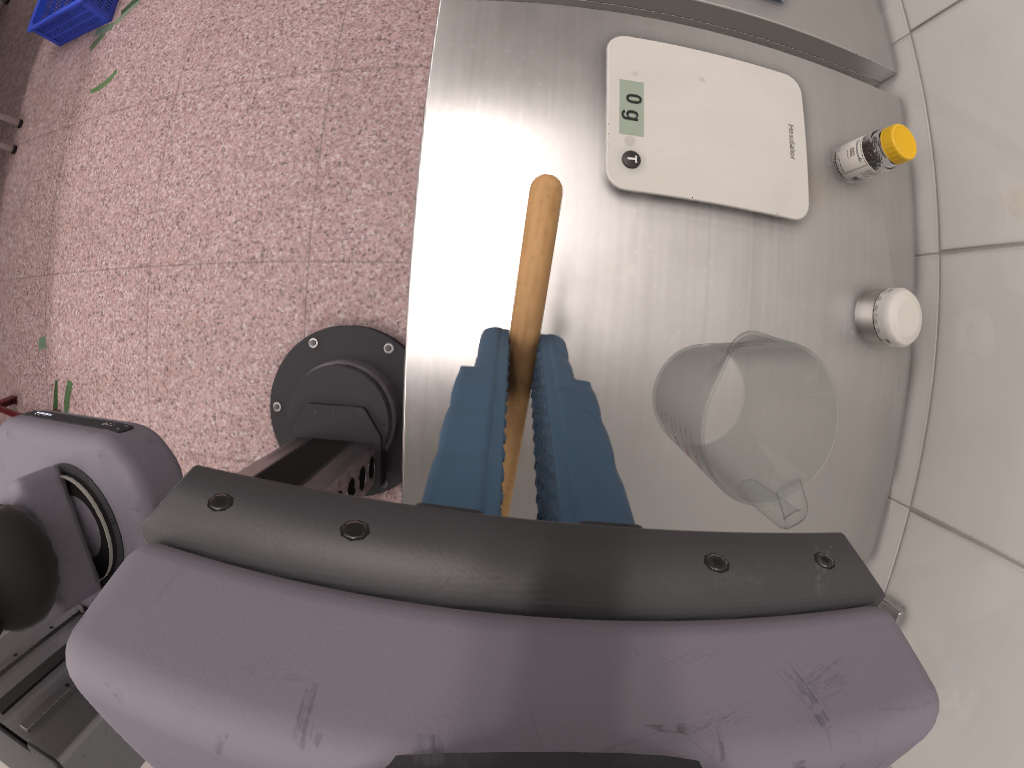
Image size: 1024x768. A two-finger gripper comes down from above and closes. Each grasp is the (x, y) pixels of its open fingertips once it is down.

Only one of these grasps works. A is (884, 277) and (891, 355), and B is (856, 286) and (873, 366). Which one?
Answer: A

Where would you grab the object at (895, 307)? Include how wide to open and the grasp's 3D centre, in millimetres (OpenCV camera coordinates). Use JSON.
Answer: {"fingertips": [[886, 280], [887, 354]], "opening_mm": 80, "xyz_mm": [403, -71, 415]}

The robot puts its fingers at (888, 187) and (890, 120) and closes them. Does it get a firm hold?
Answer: Yes

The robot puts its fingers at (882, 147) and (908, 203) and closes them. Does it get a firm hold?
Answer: No

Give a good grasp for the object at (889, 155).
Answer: [[870, 121], [896, 178]]

